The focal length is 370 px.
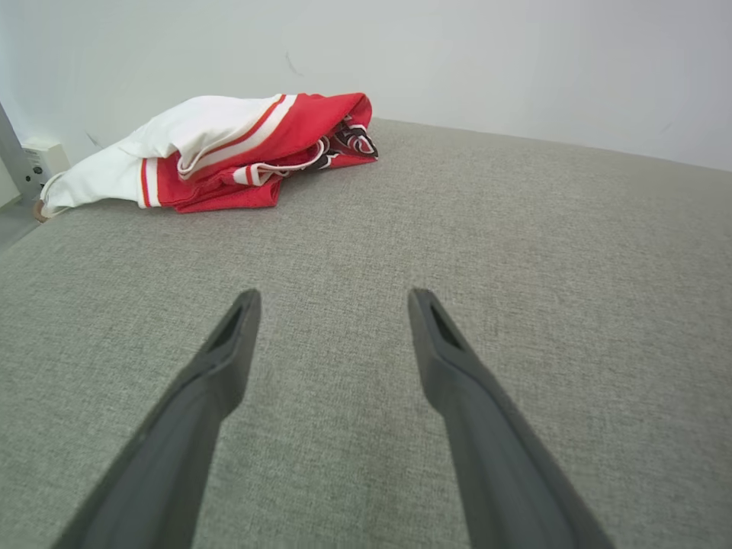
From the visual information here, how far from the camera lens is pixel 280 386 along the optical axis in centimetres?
16.1

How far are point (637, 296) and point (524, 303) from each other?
0.066 metres

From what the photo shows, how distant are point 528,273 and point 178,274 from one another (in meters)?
0.201

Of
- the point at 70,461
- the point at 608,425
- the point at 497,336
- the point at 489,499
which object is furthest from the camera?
the point at 497,336

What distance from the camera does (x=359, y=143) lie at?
0.985 ft

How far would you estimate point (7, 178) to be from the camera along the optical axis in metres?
0.674

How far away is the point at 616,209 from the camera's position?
0.914 ft

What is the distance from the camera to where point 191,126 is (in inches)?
8.47

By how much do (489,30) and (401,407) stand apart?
0.554m

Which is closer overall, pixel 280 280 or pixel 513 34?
pixel 280 280

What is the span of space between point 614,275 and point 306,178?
21.3cm

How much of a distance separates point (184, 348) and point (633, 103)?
25.67 inches

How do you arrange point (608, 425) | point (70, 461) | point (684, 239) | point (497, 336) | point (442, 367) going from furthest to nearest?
1. point (684, 239)
2. point (497, 336)
3. point (608, 425)
4. point (70, 461)
5. point (442, 367)

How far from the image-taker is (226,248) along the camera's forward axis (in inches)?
8.68

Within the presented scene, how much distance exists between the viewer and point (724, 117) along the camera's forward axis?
1.746ft

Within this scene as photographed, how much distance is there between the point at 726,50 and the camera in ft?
1.609

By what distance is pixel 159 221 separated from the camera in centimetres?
23.9

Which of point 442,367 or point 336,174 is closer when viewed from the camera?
point 442,367

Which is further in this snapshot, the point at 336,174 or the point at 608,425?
the point at 336,174

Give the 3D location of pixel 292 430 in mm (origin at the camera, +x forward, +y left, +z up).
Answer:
(148, 30, -65)

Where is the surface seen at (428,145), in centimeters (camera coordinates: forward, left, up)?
(35.1, -5.7, 11.9)

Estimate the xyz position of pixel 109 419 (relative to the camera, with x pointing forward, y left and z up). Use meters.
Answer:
(0.142, 0.109, -0.062)

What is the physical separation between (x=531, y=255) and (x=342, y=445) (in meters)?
0.160
